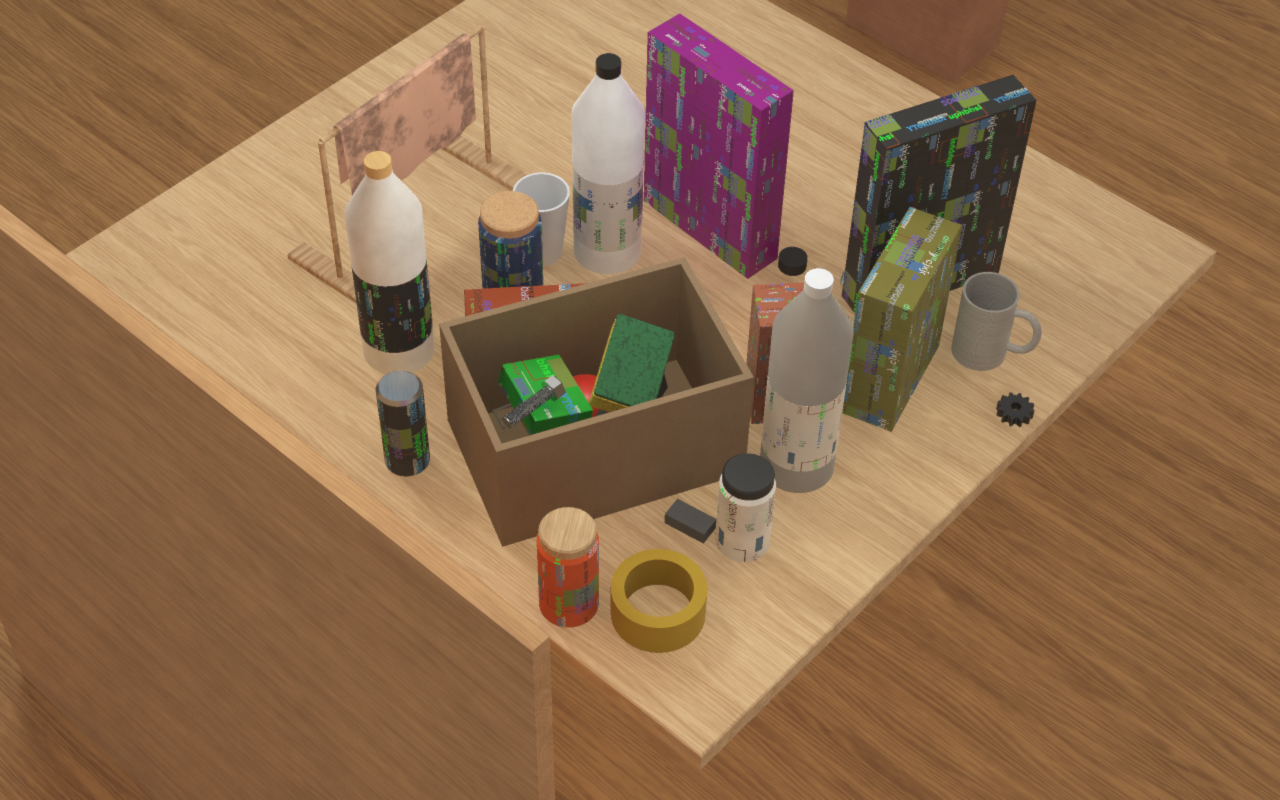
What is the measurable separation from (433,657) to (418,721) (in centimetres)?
14.7

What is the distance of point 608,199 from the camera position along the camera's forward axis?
242.7 centimetres

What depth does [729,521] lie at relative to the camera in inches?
85.83

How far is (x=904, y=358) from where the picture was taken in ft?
7.422

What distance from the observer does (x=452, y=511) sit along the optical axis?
7.462ft

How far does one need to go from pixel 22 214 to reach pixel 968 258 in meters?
1.902

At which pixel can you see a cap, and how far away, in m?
(792, 261), 2.523 m

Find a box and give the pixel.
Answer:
[900, 318]

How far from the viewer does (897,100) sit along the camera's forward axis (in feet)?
9.042

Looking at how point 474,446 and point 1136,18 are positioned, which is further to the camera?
point 1136,18

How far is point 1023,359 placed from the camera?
8.013 ft

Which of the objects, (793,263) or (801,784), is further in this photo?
(801,784)

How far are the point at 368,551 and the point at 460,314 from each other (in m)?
0.810

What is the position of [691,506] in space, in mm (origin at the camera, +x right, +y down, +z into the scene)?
(59, 122, 2263)

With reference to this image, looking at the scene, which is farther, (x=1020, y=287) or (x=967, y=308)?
(x=1020, y=287)

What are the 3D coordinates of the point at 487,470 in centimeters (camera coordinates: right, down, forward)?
(-16.9, 7.8, 219.7)

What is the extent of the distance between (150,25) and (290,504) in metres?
2.434

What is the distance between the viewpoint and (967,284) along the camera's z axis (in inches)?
93.89

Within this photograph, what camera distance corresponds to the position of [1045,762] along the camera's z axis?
288.7 centimetres
